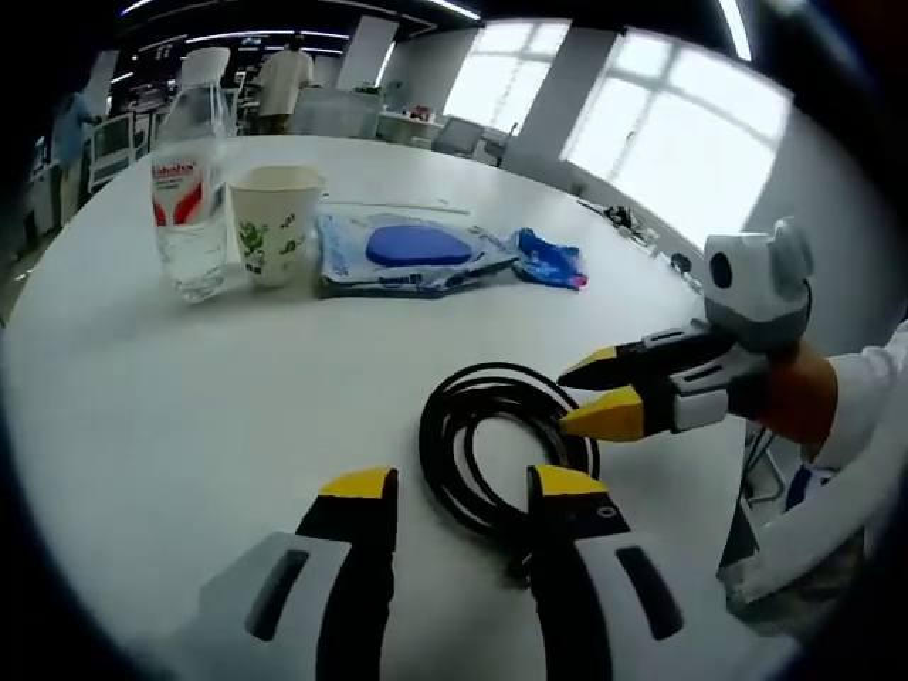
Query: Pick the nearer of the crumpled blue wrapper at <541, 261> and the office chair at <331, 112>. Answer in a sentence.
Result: The crumpled blue wrapper sits closer.
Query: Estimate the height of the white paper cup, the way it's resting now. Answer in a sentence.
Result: I'd say 8.1 cm.
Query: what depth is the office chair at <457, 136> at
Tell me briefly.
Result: Approximately 252.5 cm.
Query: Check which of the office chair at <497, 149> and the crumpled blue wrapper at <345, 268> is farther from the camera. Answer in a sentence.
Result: The office chair is deeper.
